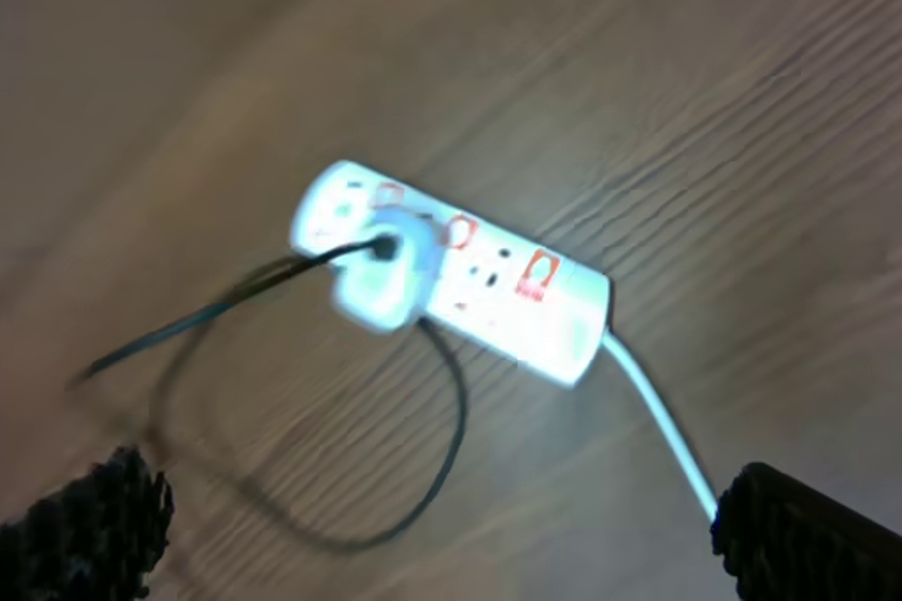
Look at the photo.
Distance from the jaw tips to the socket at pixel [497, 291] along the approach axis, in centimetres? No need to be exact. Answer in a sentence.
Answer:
The axial distance from the jaws to the socket at pixel [497, 291] is 23 centimetres.
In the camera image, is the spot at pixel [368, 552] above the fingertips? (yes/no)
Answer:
No.
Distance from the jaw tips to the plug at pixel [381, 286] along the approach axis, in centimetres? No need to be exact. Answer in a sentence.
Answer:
The axial distance from the jaws to the plug at pixel [381, 286] is 22 centimetres.
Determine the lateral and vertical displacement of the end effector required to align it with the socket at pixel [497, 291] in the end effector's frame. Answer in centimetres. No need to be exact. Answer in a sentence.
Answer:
To center the socket at pixel [497, 291] on the tool axis, the gripper moves 2 centimetres right and 8 centimetres down.
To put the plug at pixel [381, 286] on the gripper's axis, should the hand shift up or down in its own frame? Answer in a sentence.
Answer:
To aim directly at the plug at pixel [381, 286], the end effector must shift, in its own frame, down.
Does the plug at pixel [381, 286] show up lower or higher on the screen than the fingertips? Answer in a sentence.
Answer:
The plug at pixel [381, 286] is higher in the camera image.
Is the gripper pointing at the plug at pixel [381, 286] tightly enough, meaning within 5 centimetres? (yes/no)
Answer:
no
